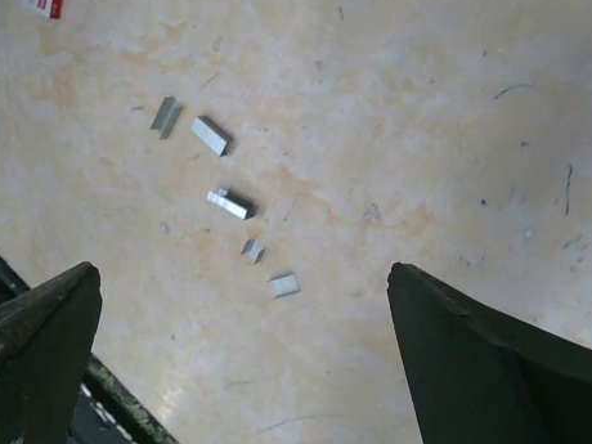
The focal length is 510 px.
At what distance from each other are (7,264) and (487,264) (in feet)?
1.577

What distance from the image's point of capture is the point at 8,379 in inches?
3.47

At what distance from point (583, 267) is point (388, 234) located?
0.323ft

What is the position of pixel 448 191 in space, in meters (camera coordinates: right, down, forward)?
(0.082, -0.017, 0.278)

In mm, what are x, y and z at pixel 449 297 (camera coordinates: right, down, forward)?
(34, 17, 114)

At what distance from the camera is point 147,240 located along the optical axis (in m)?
0.403

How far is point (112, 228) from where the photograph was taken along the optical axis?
1.382 feet

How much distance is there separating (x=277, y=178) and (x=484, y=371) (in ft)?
0.816

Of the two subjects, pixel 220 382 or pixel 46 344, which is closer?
pixel 46 344

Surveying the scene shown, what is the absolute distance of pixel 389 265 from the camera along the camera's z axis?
30.3cm

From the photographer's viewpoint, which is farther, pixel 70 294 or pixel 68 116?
pixel 68 116

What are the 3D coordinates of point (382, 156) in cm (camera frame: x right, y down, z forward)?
(4.9, -3.8, 29.3)

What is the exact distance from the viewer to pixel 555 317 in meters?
0.264

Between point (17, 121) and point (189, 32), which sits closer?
point (189, 32)

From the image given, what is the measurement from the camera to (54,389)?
11.0cm

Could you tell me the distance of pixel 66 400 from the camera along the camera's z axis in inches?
4.62

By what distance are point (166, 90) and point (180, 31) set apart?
4.4cm

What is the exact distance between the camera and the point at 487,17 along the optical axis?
0.827ft

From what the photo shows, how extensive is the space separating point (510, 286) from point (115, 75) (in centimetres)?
31.8

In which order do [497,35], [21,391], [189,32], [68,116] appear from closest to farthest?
[21,391]
[497,35]
[189,32]
[68,116]

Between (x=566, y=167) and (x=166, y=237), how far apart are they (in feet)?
0.900

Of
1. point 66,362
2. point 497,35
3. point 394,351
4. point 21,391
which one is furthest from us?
point 394,351

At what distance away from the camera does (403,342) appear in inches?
5.51
